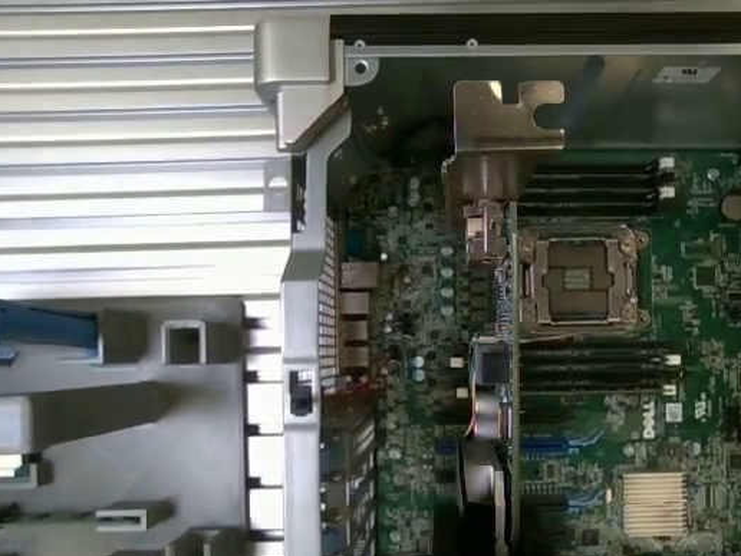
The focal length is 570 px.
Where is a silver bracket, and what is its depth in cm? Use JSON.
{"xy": [299, 65], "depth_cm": 25.0}
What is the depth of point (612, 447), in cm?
39.9
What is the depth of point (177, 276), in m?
0.42
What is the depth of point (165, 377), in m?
0.41
